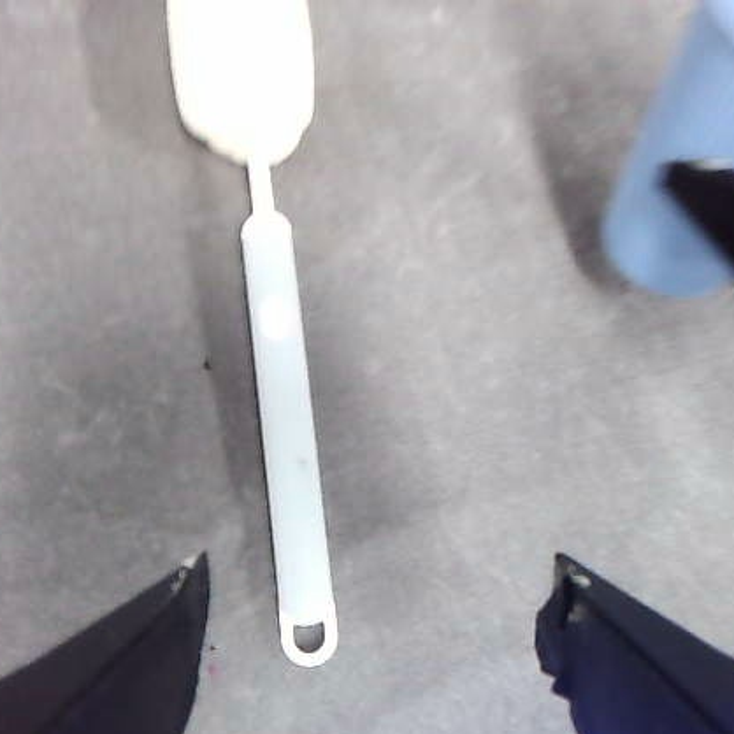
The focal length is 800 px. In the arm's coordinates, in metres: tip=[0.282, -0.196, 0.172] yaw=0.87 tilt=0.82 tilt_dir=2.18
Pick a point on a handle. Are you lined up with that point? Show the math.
Handle: at (306, 604)
Where the gripper would land if lowered straight down: (259, 706)
Gap right in the image ~ 0.013 m
Gap up in the image ~ 0.033 m
Image right, in the arm's axes = (cos(yaw), sin(yaw)) = (cos(0.87), sin(0.87)) = (0.645, 0.764)
Image up, in the arm's axes = (-sin(yaw), cos(yaw)) = (-0.764, 0.645)
Move = gap right * image right + gap up * image up = 0.013 * (0.645, 0.764) + 0.033 * (-0.764, 0.645) = (-0.017, 0.031) m
Target = tip + move = (0.282, -0.196) + (-0.017, 0.031) = (0.265, -0.165) m
Distance to move = sqrt((-0.017)**2 + 0.031**2) = 0.035 m
Lined up (within 0.02 m)? 0.035 >= 0.02, so no
